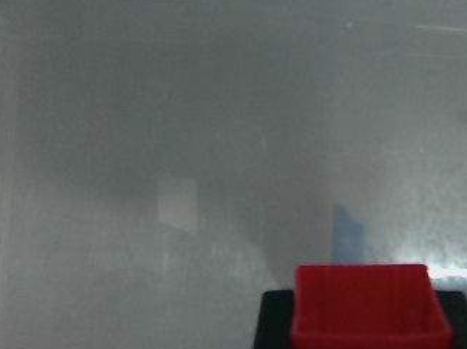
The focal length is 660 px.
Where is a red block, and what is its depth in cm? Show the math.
Location: (370, 326)
Opposite edges: (292, 346), (451, 346)
Apparent span = 451 − 292 = 159 px
Physical span ≈ 3.1 cm
Distance = focal length × physical span / apparent span = 660 × 3.1 / 159 = 12.9 cm
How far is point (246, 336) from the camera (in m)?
0.20
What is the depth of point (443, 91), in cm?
20.5
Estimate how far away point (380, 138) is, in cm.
20.4
